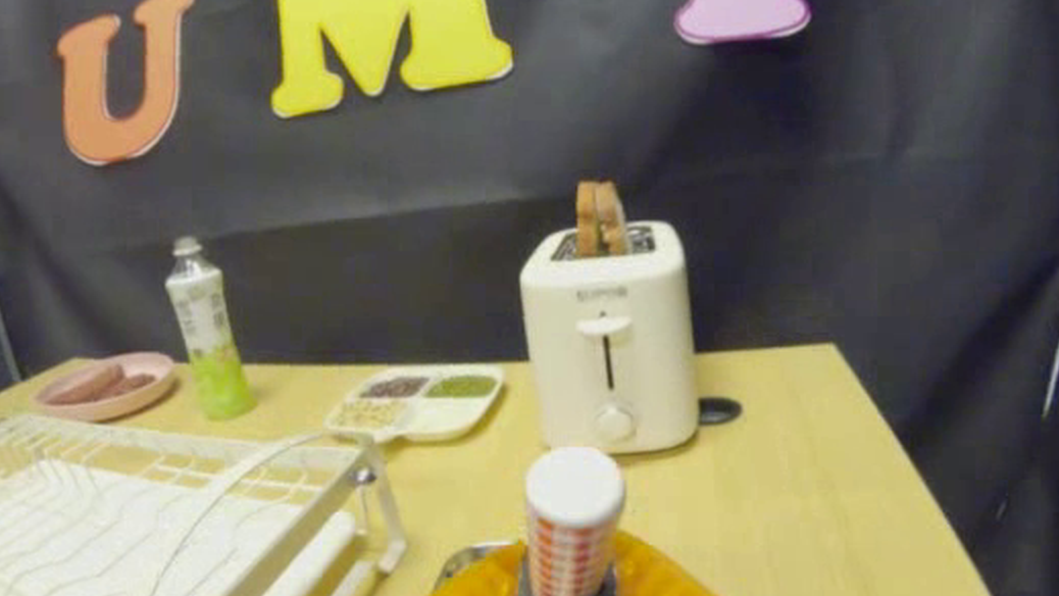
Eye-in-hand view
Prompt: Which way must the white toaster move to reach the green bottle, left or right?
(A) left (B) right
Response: (A) left

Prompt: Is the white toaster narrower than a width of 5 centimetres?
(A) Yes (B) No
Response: (B) No

